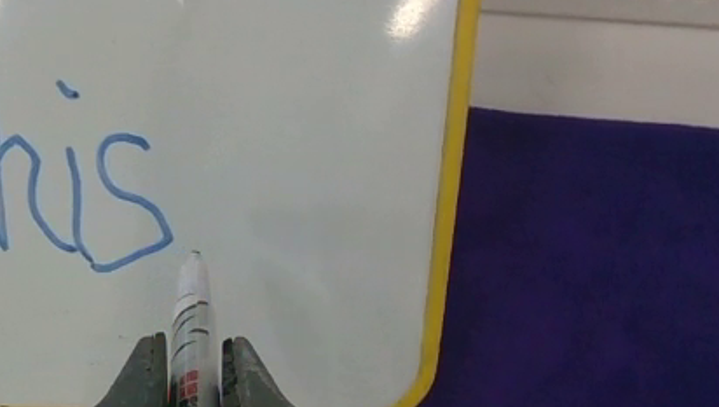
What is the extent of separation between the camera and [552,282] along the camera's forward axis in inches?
12.88

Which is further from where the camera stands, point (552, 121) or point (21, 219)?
point (552, 121)

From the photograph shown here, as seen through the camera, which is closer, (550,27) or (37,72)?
(37,72)

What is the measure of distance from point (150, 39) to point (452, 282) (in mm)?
163

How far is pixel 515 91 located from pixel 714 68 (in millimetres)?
96

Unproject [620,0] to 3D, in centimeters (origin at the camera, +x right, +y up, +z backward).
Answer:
(12.2, 9.7, -40.6)

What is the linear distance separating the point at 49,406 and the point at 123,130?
10.7 centimetres

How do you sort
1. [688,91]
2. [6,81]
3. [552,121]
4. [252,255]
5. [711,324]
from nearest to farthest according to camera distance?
[6,81], [252,255], [711,324], [552,121], [688,91]

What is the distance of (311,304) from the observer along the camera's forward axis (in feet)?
0.849

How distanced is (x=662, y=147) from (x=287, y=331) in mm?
193

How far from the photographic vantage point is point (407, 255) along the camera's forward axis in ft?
0.848

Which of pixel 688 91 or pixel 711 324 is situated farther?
pixel 688 91

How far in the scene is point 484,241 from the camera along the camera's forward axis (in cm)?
33.4

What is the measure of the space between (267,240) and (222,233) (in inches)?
0.60

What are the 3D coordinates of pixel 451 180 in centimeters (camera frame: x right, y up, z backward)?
(2.8, 0.7, -25.3)

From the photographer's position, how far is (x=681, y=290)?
32.8 cm

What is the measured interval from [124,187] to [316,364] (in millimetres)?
91

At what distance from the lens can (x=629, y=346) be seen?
1.037ft

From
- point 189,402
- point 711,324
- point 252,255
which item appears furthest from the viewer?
point 711,324

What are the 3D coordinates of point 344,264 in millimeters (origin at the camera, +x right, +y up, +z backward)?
(-6, -21, -256)

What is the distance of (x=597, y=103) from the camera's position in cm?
39.2

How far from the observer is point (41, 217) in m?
0.237

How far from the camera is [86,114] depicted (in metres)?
0.229
